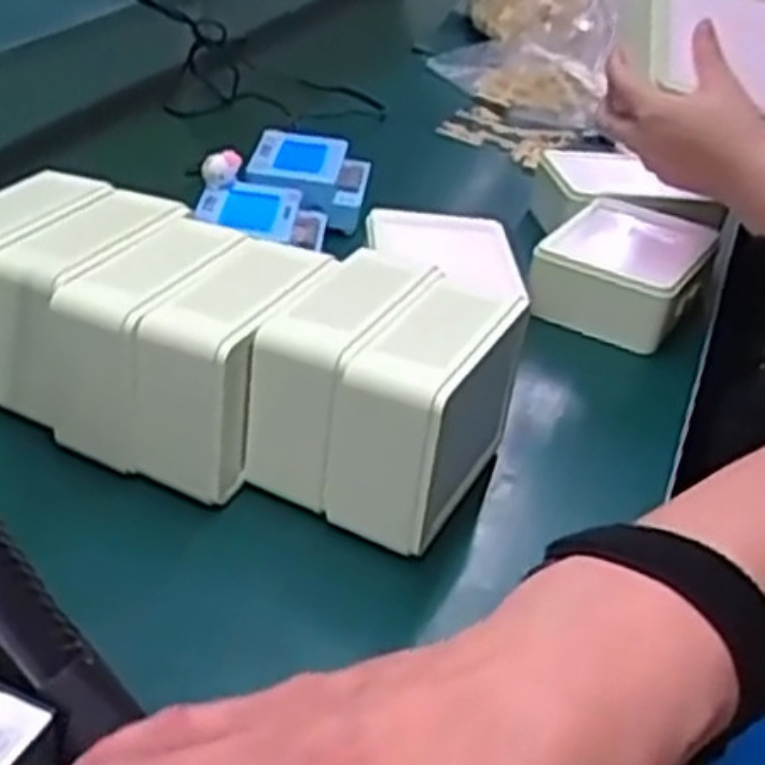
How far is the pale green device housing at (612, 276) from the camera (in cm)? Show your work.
Endpoints: (539, 242), (694, 298)
Real span ≈ 12.6 cm
Span in pixels = √((694 − 539)² + (298 − 242)²) = 165 px
Focal length ≈ 1100 px
Distance = focal length × real span / span in pixels = 1100 × 12.6 / 165 = 84.0 cm
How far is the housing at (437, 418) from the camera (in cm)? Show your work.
Endpoints: (452, 280), (385, 548)
Real span ≈ 15.2 cm
Span in pixels = √((452 − 385)² + (548 − 280)²) = 276 px
Distance = focal length × real span / span in pixels = 1100 × 15.2 / 276 = 60.6 cm
